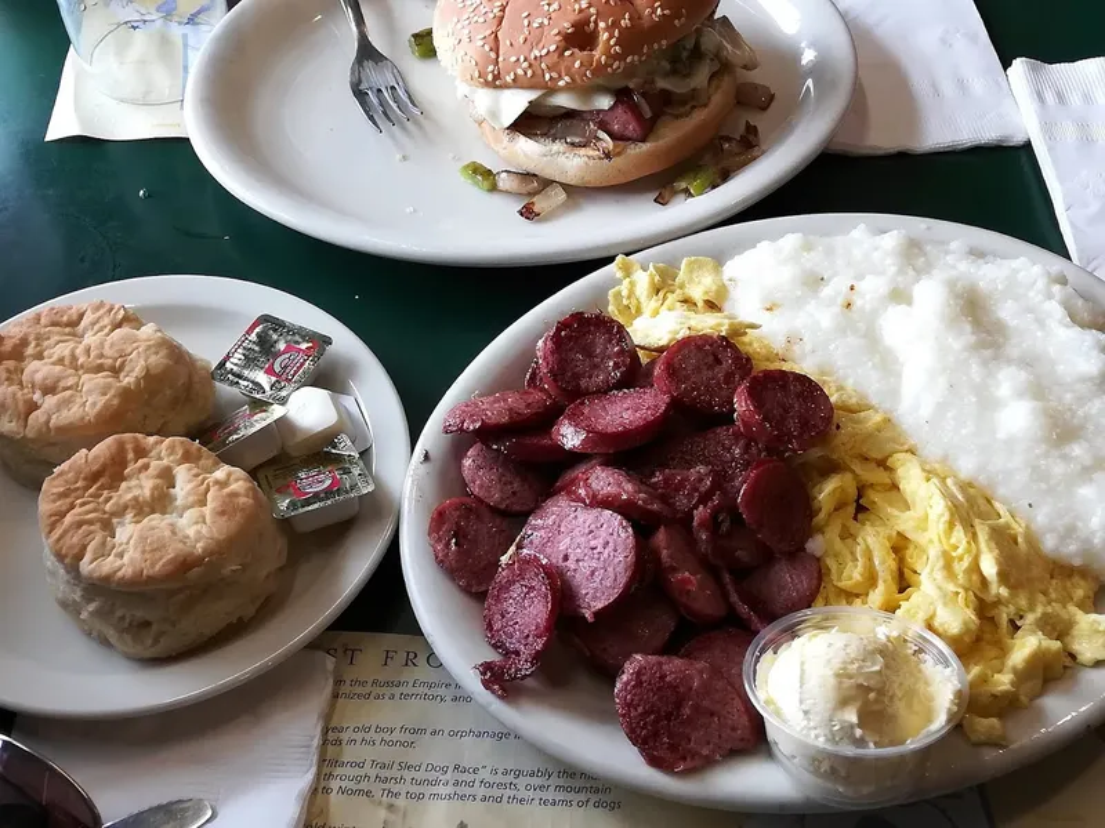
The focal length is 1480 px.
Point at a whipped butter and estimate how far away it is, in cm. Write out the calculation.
Location: (855, 701)
Endpoints: (747, 654), (938, 740)
Size in pixels = sqrt((938 - 747)^2 + (740 - 654)^2) = 209 px
Actual size ≈ 5.7 cm
Distance from the camera = focal length * actual size / size in pixels = 1480 * 5.7 / 209 = 40.4 cm
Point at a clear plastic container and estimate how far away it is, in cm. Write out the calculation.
Location: (852, 762)
Endpoints: (814, 610), (883, 803)
Size in pixels = sqrt((883 - 814)^2 + (803 - 610)^2) = 205 px
Actual size ≈ 5.6 cm
Distance from the camera = focal length * actual size / size in pixels = 1480 * 5.6 / 205 = 40.4 cm
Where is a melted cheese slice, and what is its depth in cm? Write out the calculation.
Location: (522, 98)
Endpoints: (459, 95), (613, 98)
Size in pixels = sqrt((613 - 459)^2 + (98 - 95)^2) = 154 px
Actual size ≈ 6.7 cm
Distance from the camera = focal length * actual size / size in pixels = 1480 * 6.7 / 154 = 64.4 cm
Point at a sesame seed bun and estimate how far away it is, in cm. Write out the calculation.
Location: (626, 153)
Endpoints: (510, 164), (731, 109)
Size in pixels = sqrt((731 - 510)^2 + (164 - 109)^2) = 228 px
Actual size ≈ 9.8 cm
Distance from the camera = focal length * actual size / size in pixels = 1480 * 9.8 / 228 = 63.6 cm
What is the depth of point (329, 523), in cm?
50.8
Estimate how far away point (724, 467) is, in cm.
47.1
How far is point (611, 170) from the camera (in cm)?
63.2
